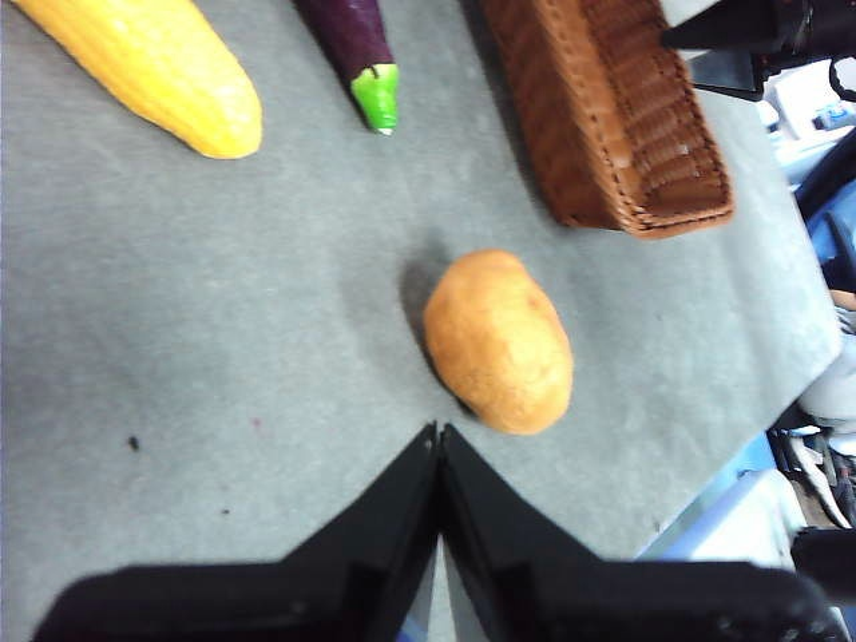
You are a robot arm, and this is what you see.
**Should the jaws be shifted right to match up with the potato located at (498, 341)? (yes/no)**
Yes.

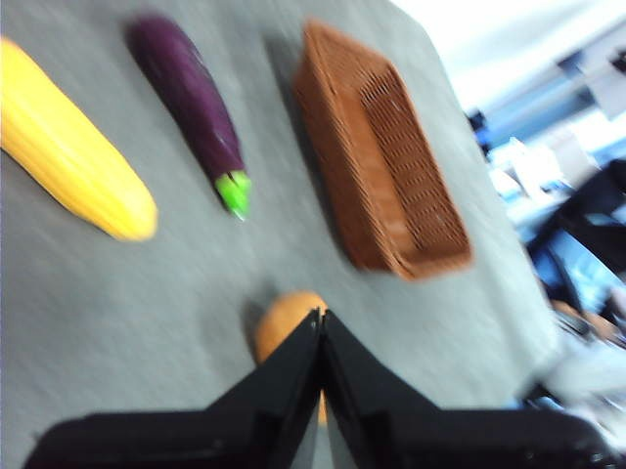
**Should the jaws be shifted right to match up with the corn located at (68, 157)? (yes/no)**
No.

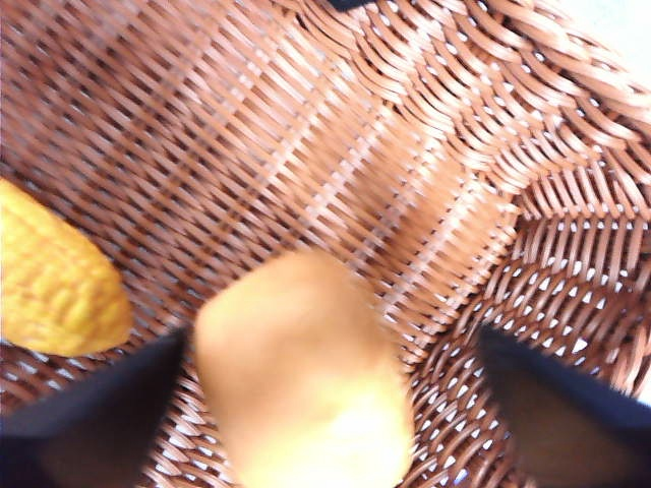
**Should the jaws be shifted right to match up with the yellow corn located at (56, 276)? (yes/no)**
No.

